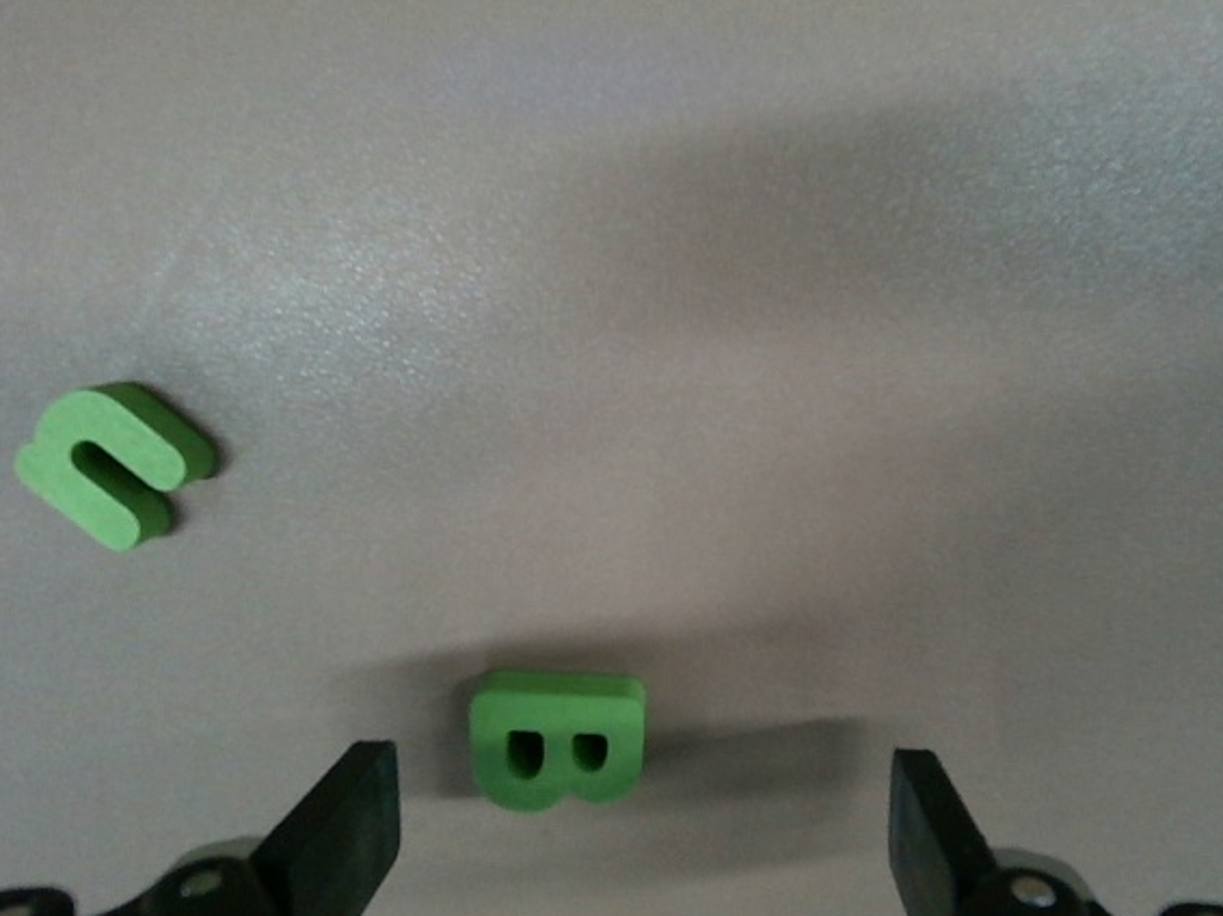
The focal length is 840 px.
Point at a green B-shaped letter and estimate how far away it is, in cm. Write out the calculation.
Position in the image: (556, 735)
Endpoints: (469, 741), (644, 741)
Apparent size = 644 − 469 = 175 px
True size ≈ 3.1 cm
Distance = focal length × true size / apparent size = 840 × 3.1 / 175 = 14.9 cm
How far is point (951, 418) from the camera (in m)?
0.14
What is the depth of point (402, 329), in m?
0.14
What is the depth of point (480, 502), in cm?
14.7
